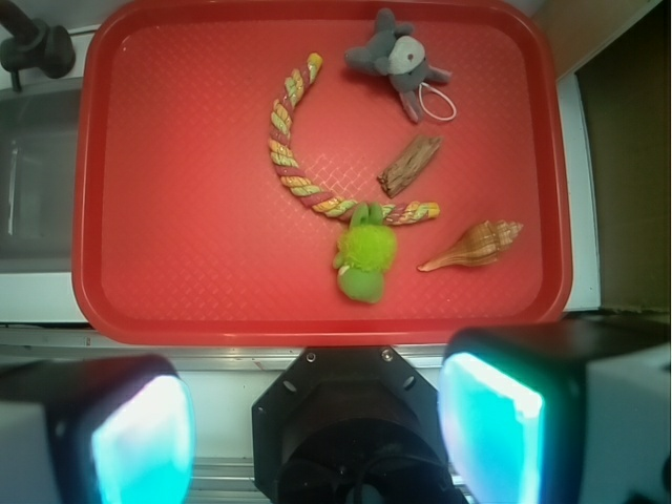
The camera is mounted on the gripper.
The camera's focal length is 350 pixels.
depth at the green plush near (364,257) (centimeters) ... 25.6
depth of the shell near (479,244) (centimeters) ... 26.5
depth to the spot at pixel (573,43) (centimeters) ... 26.3
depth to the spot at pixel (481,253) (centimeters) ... 26.4
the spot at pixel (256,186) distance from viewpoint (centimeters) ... 29.1
